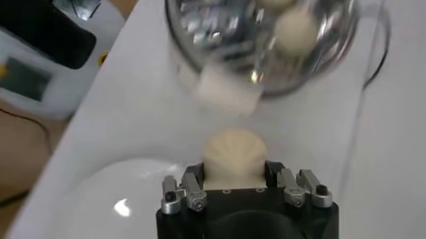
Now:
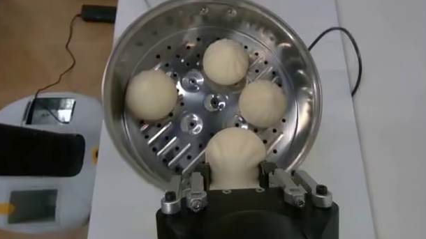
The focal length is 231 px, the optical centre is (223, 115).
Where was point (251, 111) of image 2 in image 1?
[289, 25]
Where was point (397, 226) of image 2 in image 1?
[356, 204]
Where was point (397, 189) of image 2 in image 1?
[370, 176]
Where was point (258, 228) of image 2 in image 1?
on the gripper
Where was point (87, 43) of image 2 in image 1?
out of view
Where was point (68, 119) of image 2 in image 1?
[85, 18]
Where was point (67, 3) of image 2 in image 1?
out of view
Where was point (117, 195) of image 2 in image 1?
[126, 72]
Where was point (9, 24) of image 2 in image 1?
out of view
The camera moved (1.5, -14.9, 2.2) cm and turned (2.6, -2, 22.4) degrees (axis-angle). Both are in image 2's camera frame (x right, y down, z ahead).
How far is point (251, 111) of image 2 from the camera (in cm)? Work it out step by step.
Match in image 1: (289, 25)
Lens distortion: small
With the camera's turn undone = (289, 25) rotated by (-2.6, 2, -22.4) degrees = (259, 16)
Parallax in y = 16 - 111 = -95 px
Pixels from centre = 16 - 115 = -99 px
Depth = (focal length * move down - pixels from centre * move ahead) / parallax = (231 * (-14.9) - (-99) * 2.2) / (-95) = (-3441.9 - (-217.8)) / (-95) = -3224.1 / (-95) = 33.9 cm
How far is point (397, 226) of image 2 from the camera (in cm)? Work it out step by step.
Match in image 1: (356, 204)
Lens distortion: small
With the camera's turn undone = (356, 204) rotated by (-2.6, 2, -22.4) degrees = (396, 157)
Parallax in y = 157 - 226 = -69 px
Pixels from centre = 157 - 115 = 42 px
Depth = (focal length * move down - pixels from centre * move ahead) / parallax = (231 * (-14.9) - 42 * 2.2) / (-69) = (-3441.9 - 92.4) / (-69) = -3534.3 / (-69) = 51.2 cm
